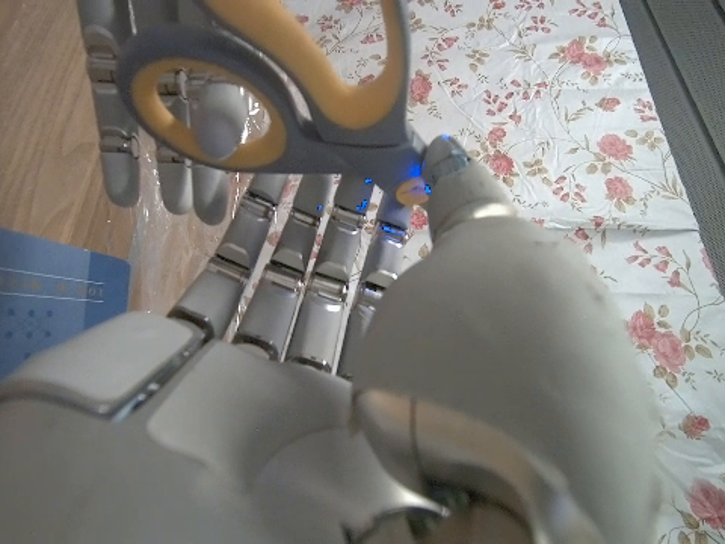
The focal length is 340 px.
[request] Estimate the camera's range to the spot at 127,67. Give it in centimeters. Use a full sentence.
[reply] From where the picture was taken, the spot at 127,67 is about 8.4 cm away.
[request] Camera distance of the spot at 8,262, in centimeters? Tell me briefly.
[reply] The spot at 8,262 is at a depth of 18.6 cm.
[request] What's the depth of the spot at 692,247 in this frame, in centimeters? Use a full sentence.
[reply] The distance between the camera and the spot at 692,247 comes out to 65.3 cm.
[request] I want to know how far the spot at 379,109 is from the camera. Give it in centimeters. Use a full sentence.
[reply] The z-distance from the camera to the spot at 379,109 is 10.1 cm.
